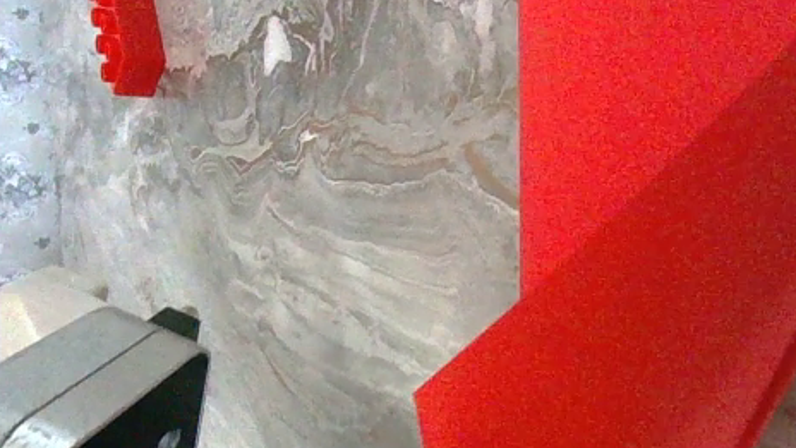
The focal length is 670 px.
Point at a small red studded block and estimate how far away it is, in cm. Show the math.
Position in the image: (126, 18)
Endpoints: (96, 27), (157, 16)
Size in the image = √((157 − 96)² + (27 − 16)²) = 62 px
Real size ≈ 2.8 cm
Distance from the camera = focal length × real size ÷ size in the image = 670 × 2.8 ÷ 62 = 30.3 cm
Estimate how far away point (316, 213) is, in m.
0.205
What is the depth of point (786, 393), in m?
0.094
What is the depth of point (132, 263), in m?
0.409
